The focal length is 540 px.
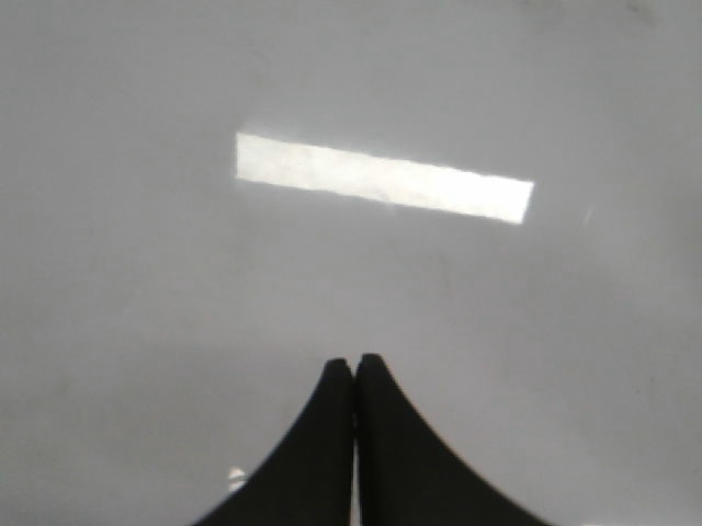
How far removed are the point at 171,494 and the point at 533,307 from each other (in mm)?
150

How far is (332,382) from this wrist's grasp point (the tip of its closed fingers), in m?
0.019

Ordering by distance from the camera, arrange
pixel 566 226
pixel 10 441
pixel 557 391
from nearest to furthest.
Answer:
pixel 10 441 < pixel 557 391 < pixel 566 226

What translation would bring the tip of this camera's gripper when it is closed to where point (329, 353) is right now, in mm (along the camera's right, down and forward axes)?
(-10, 6, 82)

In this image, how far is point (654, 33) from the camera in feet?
0.874

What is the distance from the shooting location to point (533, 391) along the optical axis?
205 mm

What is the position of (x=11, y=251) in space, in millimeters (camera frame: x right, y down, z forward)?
(-127, 0, 200)

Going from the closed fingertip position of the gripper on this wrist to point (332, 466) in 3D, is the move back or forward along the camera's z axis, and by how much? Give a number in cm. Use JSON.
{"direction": "back", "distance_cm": 4.3}

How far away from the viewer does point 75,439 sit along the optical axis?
183 mm

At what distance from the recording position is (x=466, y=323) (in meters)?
0.211

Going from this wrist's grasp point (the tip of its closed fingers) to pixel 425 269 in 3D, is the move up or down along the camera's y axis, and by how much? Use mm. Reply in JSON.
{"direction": "up", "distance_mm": 25}

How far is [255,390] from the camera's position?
0.630 ft

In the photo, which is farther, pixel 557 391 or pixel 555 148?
pixel 555 148

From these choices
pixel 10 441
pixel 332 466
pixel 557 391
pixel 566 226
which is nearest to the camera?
pixel 332 466

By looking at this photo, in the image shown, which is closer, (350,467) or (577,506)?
(350,467)

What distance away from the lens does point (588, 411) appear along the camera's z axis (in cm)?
20.4

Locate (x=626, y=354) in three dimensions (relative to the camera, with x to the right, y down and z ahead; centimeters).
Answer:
(10.7, 4.1, 21.3)

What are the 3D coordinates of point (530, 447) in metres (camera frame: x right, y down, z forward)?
(0.064, 0.072, 0.198)

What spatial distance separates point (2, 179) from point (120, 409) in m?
0.102

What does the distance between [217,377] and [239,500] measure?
0.429ft

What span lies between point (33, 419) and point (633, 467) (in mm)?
213

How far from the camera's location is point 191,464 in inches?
7.25

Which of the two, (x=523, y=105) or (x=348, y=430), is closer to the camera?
(x=348, y=430)

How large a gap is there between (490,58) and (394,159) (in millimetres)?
74

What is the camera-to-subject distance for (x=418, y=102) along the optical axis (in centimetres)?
24.4

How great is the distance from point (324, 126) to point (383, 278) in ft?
0.239

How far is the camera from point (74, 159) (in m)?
0.215
